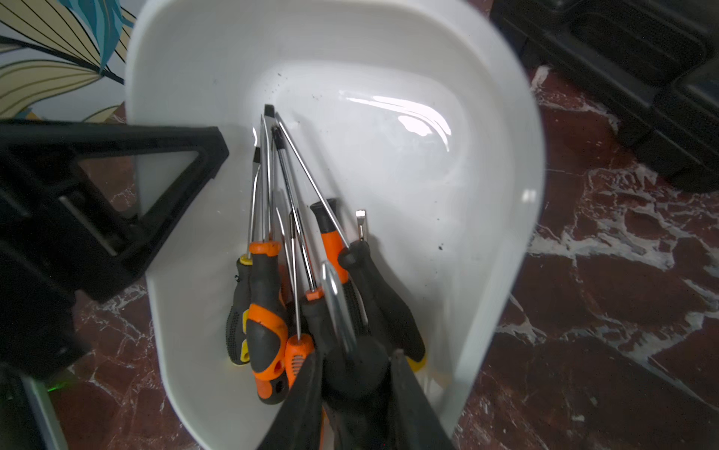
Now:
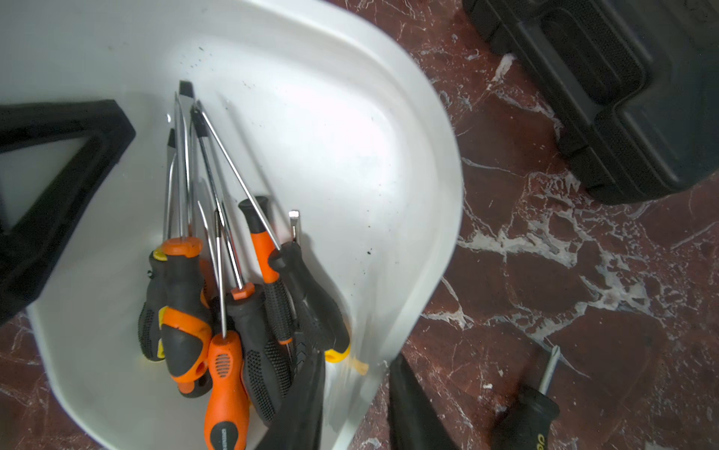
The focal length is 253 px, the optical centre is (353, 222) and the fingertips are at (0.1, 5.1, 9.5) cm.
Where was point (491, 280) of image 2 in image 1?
[561, 287]
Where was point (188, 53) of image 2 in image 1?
[269, 80]
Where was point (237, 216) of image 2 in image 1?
[310, 220]
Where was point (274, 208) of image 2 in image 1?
[342, 211]
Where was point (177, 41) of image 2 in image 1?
[260, 72]
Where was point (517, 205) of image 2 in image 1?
[580, 204]
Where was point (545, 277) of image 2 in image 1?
[633, 282]
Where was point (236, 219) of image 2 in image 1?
[309, 223]
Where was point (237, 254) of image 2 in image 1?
[310, 257]
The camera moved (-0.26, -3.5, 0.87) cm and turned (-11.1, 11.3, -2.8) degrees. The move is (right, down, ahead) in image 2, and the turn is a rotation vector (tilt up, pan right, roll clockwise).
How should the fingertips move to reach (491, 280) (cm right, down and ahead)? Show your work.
Match in image 1: (561, 287)
Lens distortion: small
Without the rotation = (561, 287) rotated by (11.1, -11.3, 2.8) degrees = (482, 239)
Disparity in y = 239 - 280 = -41 px
Pixels from centre = 239 - 222 = 17 px
Depth = (focal length * move down - pixels from centre * move ahead) / disparity = (253 * (-3.5) - 17 * 0.87) / (-41) = (-885.5 - 14.79) / (-41) = -900.29 / (-41) = 22.0 cm
Right of the camera ≈ 12.0 cm
Down from the camera ≈ 4.8 cm
Offset = (right, down, depth) - fingertips = (12.0, 4.8, 22.0) - (0.1, 5.1, 9.5) = (11.9, -0.3, 12.5) cm
Would closing now pinch that exact spot? no
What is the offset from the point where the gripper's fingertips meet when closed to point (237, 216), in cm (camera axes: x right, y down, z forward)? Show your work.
Match in image 1: (310, 220)
Lens distortion: small
Without the rotation = (310, 220) rotated by (11.1, -11.3, 2.8) degrees = (256, 165)
Disparity in y = 165 - 216 = -51 px
Pixels from centre = 165 - 222 = -57 px
Depth = (focal length * move down - pixels from centre * move ahead) / disparity = (253 * (-3.5) - (-57) * 0.87) / (-51) = (-885.5 - (-49.59)) / (-51) = -835.91 / (-51) = 16.4 cm
Right of the camera = (x - centre x) * depth / focal length = (237 - 353) * 16.4 / 253 = -7.5 cm
Down from the camera = (y - centre y) * depth / focal length = (216 - 222) * 16.4 / 253 = -0.4 cm
Offset = (right, down, depth) - fingertips = (-7.5, -0.4, 16.4) - (0.1, 5.1, 9.5) = (-7.6, -5.5, 6.9) cm
Would closing now pinch that exact spot? no
